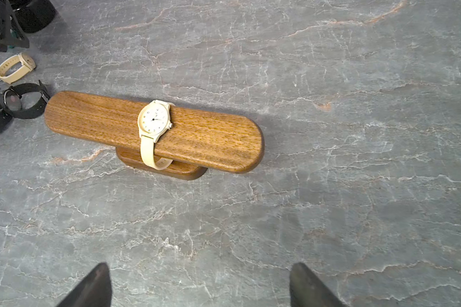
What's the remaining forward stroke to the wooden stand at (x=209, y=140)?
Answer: 0.135 metres.
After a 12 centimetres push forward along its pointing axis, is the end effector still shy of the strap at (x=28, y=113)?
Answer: Yes.
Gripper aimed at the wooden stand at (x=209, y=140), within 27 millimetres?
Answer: Yes.
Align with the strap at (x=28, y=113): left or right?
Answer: Left.
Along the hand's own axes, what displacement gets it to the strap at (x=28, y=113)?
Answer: 0.280 metres left / 0.047 metres down / 0.305 metres forward.
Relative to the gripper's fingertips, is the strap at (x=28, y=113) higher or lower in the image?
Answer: Higher.
